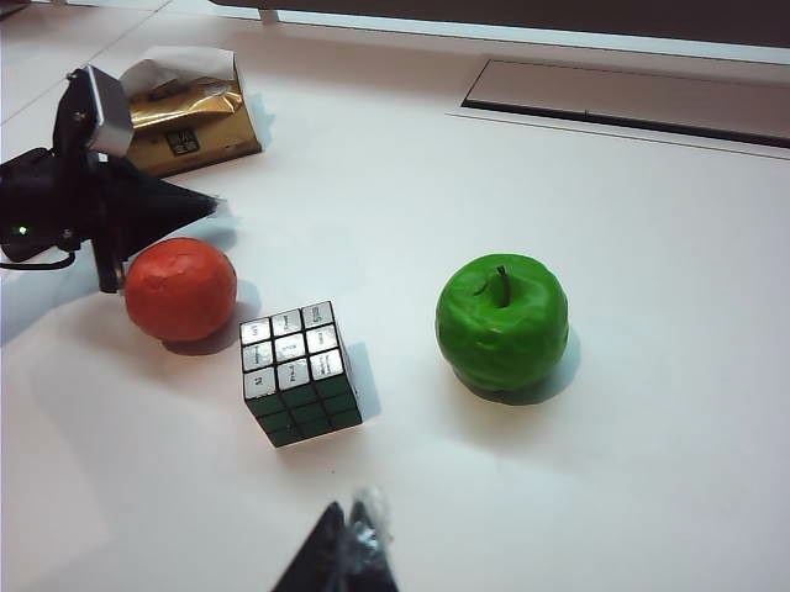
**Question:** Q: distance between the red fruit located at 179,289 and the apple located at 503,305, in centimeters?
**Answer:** approximately 20.5 cm

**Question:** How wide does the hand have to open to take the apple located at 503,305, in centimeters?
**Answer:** approximately 7.7 cm

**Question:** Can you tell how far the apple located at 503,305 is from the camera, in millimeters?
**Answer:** approximately 317 mm

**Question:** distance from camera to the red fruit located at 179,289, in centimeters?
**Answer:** approximately 36.2 cm

